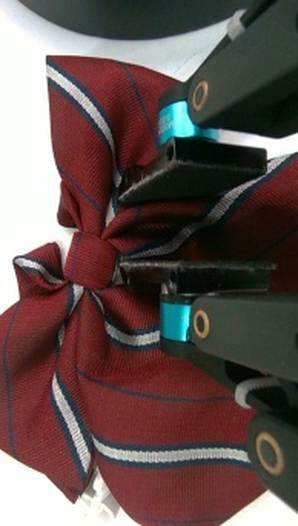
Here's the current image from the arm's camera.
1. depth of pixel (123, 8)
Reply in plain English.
About 10.2 cm from the camera.
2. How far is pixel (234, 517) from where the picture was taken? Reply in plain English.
Roughly 10.5 cm.
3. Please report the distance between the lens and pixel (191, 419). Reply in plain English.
Approximately 9.5 cm.
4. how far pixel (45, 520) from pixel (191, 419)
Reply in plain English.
I'd say 6.9 cm.
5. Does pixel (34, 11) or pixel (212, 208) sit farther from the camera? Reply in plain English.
I'd go with pixel (34, 11).
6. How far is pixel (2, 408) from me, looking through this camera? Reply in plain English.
Close to 9.8 cm.
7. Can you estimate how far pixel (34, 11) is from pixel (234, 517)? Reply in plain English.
It comes to 18.5 cm.
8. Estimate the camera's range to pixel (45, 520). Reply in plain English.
It's 11.3 cm away.
